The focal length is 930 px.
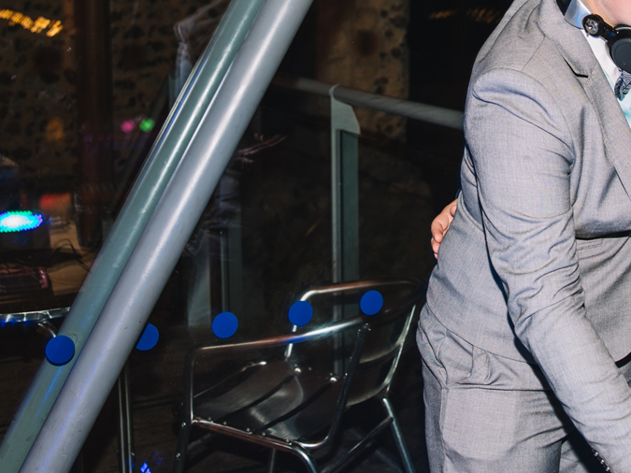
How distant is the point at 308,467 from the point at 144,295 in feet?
3.20

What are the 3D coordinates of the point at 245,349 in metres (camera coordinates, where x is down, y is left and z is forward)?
(0.31, 0.19, 2.75)

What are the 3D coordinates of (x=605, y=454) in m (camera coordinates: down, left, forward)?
(0.28, -0.38, 1.22)

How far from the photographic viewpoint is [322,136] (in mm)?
4171

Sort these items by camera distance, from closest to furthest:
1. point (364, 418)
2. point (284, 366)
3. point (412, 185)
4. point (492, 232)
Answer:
point (492, 232) → point (284, 366) → point (364, 418) → point (412, 185)

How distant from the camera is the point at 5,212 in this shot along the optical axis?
130 inches

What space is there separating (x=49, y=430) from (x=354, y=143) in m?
2.05

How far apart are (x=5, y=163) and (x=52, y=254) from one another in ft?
1.16

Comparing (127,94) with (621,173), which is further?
(127,94)

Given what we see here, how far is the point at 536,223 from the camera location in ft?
4.23

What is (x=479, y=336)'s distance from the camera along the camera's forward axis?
1541mm

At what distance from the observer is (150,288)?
194cm

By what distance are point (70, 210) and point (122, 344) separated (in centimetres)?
165

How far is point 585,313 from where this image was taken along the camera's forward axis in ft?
4.61

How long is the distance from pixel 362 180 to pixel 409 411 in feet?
3.72

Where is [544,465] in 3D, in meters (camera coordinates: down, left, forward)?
(0.38, -0.38, 1.58)

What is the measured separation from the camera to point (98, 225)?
3528 mm

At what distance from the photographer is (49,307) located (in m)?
3.02

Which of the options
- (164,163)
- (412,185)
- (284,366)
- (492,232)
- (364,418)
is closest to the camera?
(492,232)

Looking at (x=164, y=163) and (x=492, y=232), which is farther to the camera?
(x=164, y=163)

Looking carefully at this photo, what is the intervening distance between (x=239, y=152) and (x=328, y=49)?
32.3 inches

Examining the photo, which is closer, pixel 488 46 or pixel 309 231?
pixel 488 46

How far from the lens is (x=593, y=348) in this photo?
1262 millimetres
